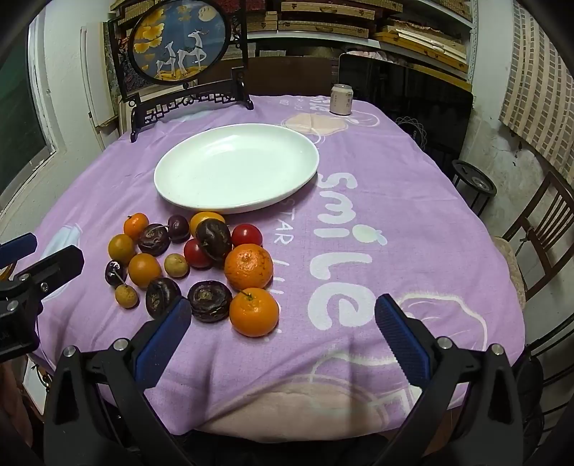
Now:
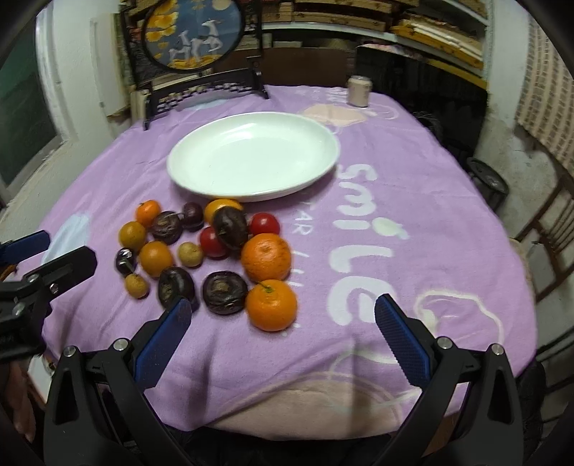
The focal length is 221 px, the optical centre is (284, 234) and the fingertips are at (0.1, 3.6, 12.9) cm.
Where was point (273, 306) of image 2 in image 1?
[254, 312]
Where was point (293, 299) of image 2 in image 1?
[274, 305]
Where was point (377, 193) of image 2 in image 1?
[357, 200]
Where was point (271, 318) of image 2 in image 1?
[253, 325]
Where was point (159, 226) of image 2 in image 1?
[147, 238]
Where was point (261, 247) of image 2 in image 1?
[243, 257]
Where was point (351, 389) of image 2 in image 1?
[333, 391]
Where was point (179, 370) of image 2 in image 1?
[169, 375]
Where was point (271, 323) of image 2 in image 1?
[253, 329]
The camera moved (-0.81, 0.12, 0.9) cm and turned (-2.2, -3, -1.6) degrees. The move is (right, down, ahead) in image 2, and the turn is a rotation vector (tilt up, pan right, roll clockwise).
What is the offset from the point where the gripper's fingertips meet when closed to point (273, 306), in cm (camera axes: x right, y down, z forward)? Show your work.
Same point in image 1: (254, 312)
Lens distortion: small
Without the rotation = (254, 312) rotated by (2.2, 3, 1.6) degrees = (264, 301)
Shift in x = 264 - 273 = -9 px, too small to triangulate
Estimated depth ≈ 15.1 cm
Right of the camera ≈ -0.8 cm
Down from the camera ≈ 5.1 cm
From the fingertips = (right, down, depth) - fingertips = (-0.8, 5.1, 15.1) - (0.1, 3.6, 12.9) = (-0.9, 1.5, 2.2) cm
Between the fingers? no
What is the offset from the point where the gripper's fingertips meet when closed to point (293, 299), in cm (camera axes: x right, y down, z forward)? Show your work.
Same point in image 1: (274, 305)
Lens distortion: too large to triangulate
Estimated depth ≈ 16.0 cm
Right of the camera = (x - centre x) × depth / focal length = (293 - 284) × 16.0 / 221 = 0.7 cm
Down from the camera = (y - centre y) × depth / focal length = (299 - 234) × 16.0 / 221 = 4.7 cm
From the fingertips = (right, down, depth) - fingertips = (0.7, 4.7, 16.0) - (0.1, 3.6, 12.9) = (0.6, 1.1, 3.1) cm
Between the fingers? no
